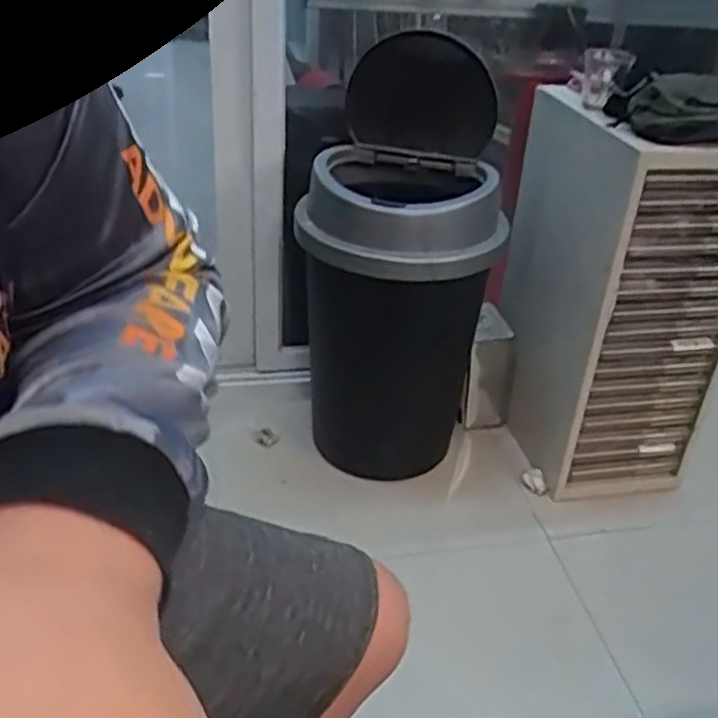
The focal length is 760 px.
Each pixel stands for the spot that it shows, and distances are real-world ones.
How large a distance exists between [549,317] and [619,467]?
371 millimetres

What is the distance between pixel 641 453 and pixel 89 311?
4.438 ft

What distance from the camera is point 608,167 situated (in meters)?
1.160

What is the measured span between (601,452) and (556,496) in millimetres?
128

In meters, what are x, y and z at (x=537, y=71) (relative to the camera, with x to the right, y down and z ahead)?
(0.391, -0.628, 1.662)

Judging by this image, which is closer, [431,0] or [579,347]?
[579,347]

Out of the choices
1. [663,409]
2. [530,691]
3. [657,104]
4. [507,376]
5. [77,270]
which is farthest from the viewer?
[507,376]

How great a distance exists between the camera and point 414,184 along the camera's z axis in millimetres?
1338

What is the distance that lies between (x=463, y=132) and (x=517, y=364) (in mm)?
484

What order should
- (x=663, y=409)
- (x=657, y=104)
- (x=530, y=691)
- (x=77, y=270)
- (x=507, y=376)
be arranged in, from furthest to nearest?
(x=507, y=376)
(x=663, y=409)
(x=530, y=691)
(x=657, y=104)
(x=77, y=270)

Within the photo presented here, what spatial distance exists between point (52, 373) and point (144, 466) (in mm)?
68

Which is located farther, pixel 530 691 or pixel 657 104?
pixel 530 691

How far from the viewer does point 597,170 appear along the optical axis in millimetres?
1189

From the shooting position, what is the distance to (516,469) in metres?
1.548

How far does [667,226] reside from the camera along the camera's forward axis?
1179 millimetres

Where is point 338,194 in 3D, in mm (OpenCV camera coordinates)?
(-34, -269, 1240)

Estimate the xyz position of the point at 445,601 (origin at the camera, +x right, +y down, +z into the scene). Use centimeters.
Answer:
(15.7, 43.9, 137.9)

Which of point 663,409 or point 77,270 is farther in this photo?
point 663,409

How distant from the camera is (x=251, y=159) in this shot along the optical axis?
4.556ft

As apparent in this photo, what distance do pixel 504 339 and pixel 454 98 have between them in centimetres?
49.9

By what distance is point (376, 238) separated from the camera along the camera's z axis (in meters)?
1.213

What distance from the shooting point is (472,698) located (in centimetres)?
127.1

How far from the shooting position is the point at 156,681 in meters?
0.185
